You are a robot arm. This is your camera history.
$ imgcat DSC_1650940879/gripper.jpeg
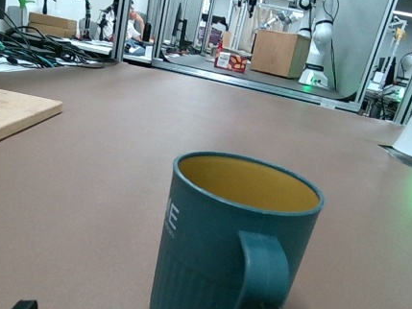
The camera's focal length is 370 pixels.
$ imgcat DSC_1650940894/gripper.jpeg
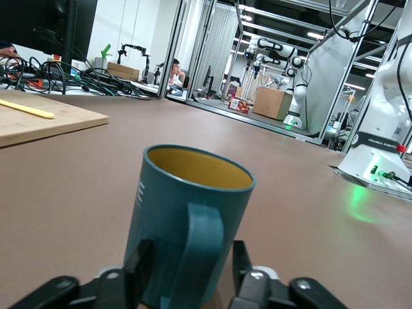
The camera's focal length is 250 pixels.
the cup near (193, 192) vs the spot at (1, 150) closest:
The cup near (193, 192)
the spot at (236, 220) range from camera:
16 cm
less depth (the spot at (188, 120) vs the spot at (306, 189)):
The spot at (306, 189)
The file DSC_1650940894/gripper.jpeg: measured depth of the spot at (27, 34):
91 cm
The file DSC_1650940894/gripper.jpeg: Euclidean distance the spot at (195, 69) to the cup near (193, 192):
216 cm
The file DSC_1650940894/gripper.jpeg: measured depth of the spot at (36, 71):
84 cm
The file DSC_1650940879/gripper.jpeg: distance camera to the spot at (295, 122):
103 cm
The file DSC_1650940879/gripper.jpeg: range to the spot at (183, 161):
19 cm
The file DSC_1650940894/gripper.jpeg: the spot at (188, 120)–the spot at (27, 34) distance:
66 cm
